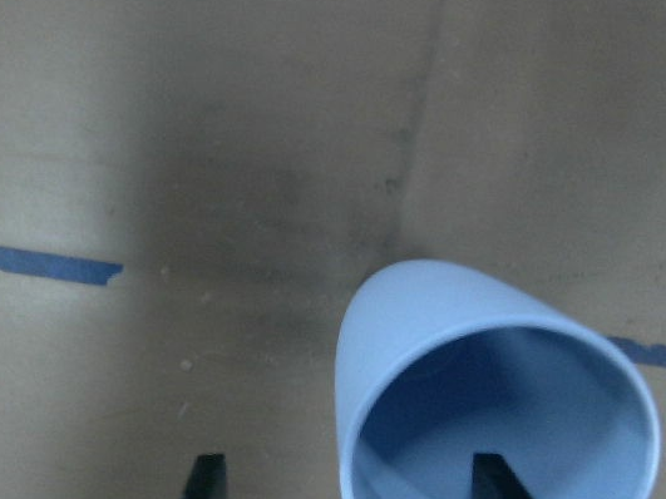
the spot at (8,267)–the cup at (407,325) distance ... 16.8 cm
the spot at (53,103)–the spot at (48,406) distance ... 12.6 cm
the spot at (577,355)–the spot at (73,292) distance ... 18.7 cm
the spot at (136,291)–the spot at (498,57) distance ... 16.8 cm
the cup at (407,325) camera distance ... 15.2 cm
